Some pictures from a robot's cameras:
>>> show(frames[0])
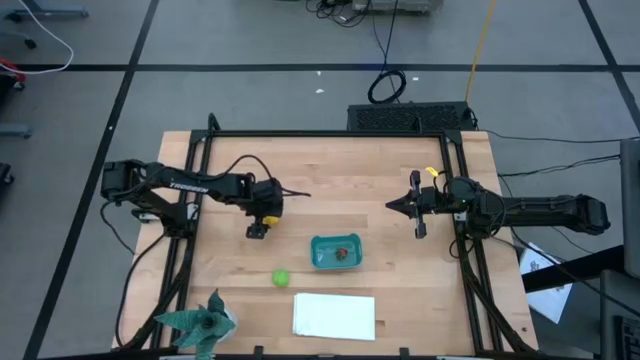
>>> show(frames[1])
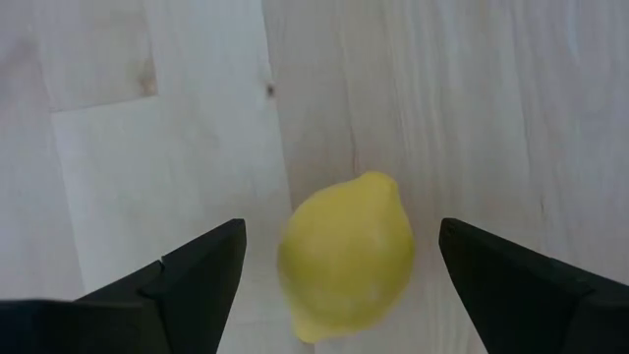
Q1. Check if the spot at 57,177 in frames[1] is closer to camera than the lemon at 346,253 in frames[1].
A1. No.

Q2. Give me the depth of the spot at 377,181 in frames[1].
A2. 97 millimetres.

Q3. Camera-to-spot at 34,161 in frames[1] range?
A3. 128 millimetres.

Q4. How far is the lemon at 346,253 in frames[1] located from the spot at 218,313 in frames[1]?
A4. 38 millimetres.

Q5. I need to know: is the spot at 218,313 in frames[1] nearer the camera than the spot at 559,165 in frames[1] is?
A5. Yes.

